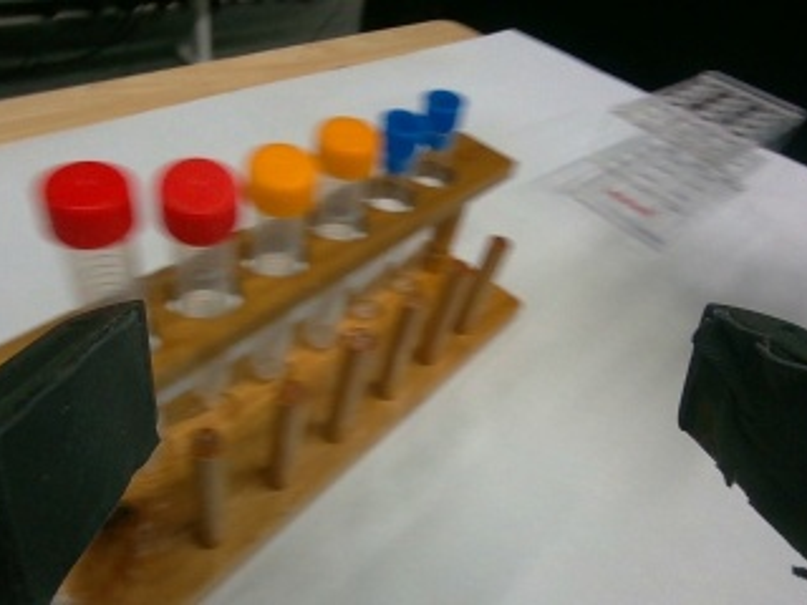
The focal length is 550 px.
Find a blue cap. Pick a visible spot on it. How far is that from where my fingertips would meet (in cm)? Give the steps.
Where the fingertips would meet: at (412, 339), depth ≈ 11.4 cm
Blue cap: at (404, 124), depth ≈ 19.2 cm
Ahead = object depth − fingertip depth = 19.2 − 11.4 = 7.8 cm
Right of the fingertips ≈ 0.4 cm
Down from the fingertips ≈ -7.0 cm
Distance = √(ahead² + right² + down²) = √(7.8² + 0.4² + (-7.0)²) = 10.5 cm
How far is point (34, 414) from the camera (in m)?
0.060
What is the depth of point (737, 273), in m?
0.377
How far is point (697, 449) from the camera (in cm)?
26.4
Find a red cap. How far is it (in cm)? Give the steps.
Location: (84, 187)
Opposite edges: (80, 161), (96, 248)
Size in pixels = √((96 − 80)² + (248 − 161)²) = 88 px
Real size ≈ 1.9 cm
Distance = focal length × real size ÷ size in pixels = 550 × 1.9 ÷ 88 = 11.9 cm
